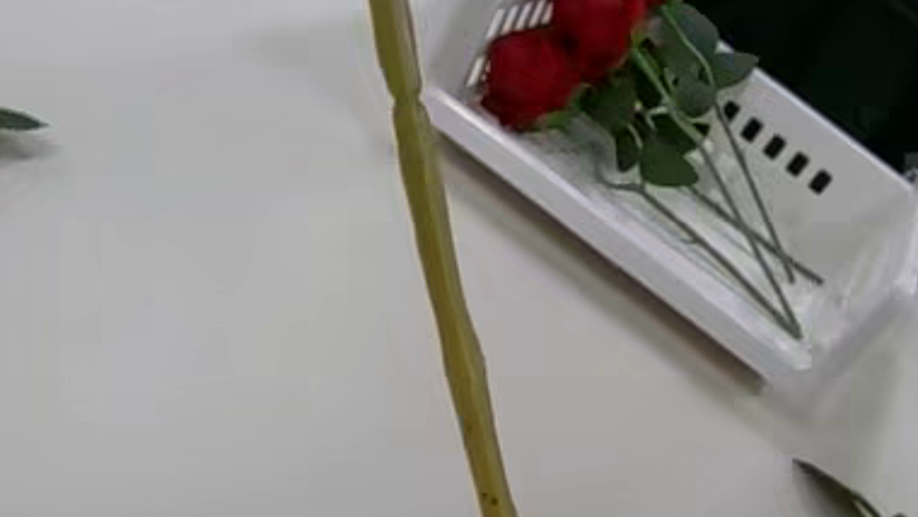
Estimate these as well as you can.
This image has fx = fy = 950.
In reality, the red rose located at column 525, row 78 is 7.2 cm wide.
